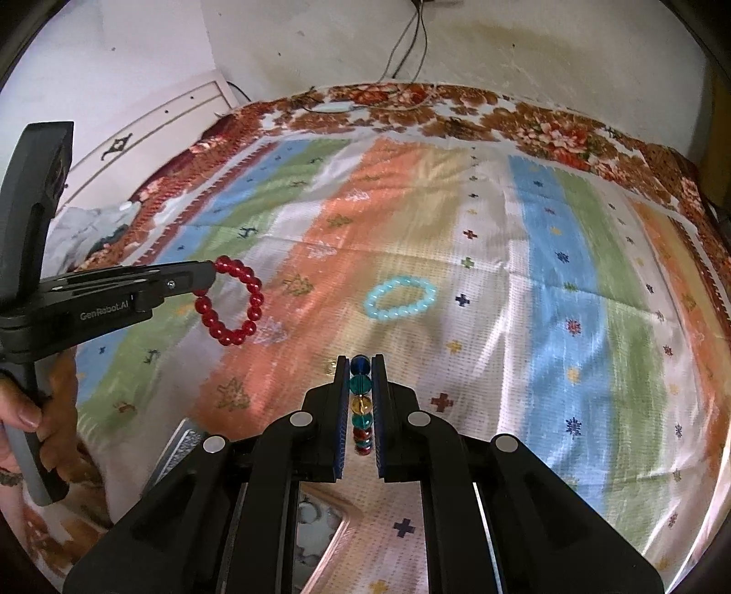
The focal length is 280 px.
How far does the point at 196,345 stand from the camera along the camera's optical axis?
286mm

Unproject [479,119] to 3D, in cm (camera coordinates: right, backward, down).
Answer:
(33.2, -64.3, -52.3)

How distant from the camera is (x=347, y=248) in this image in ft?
1.221

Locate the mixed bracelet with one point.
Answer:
(360, 404)

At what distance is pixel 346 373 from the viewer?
112mm

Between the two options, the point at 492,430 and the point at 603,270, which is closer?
the point at 492,430

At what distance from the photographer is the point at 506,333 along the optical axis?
265 mm

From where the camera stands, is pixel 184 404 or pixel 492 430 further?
pixel 184 404

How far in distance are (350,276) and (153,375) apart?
0.279 meters

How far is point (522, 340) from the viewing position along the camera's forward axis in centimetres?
25.8

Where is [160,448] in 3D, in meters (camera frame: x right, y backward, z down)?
(-0.211, -0.203, 0.154)

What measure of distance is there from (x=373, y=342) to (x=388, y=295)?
60mm

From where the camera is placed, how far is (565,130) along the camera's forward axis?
56.8 cm

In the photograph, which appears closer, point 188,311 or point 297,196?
point 188,311

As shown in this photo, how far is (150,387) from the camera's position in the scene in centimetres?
25.0

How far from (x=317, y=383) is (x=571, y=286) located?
0.326m

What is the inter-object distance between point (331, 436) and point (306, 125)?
910 mm

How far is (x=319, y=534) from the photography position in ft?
0.529
